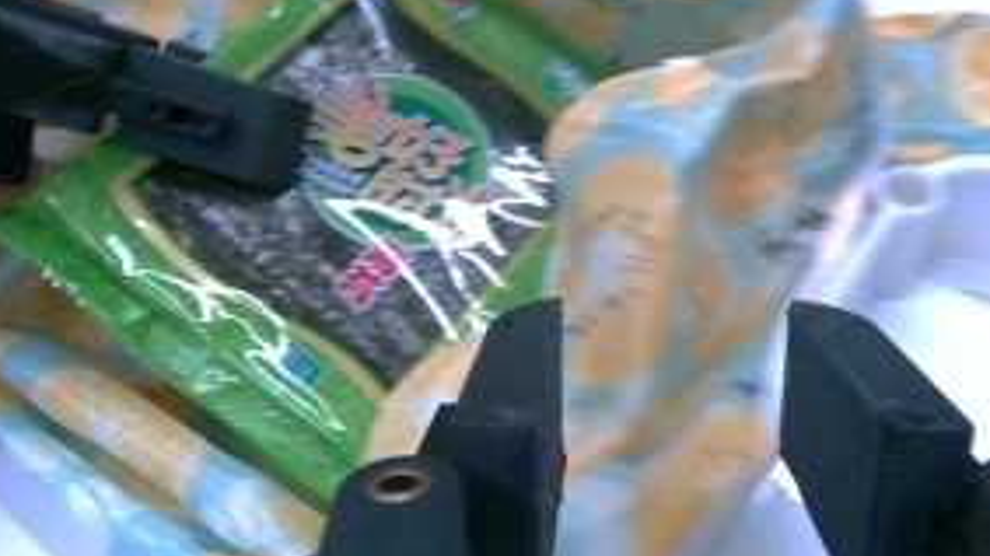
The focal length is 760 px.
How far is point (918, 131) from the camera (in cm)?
21.3
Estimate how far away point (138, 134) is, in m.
0.178
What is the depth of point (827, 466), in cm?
8.6
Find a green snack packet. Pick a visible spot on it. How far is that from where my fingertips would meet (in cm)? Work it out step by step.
Where the fingertips would meet: at (671, 358), depth ~ 11.2 cm
Green snack packet: at (285, 295), depth ~ 18.5 cm
Forward = object depth - fingertip depth = 18.5 - 11.2 = 7.3 cm
Right of the fingertips ~ -8.8 cm
Down from the fingertips ~ -1.1 cm
Distance = sqrt(forward**2 + right**2 + down**2) = sqrt(7.3**2 + (-8.8)**2 + (-1.1)**2) = 11.5 cm
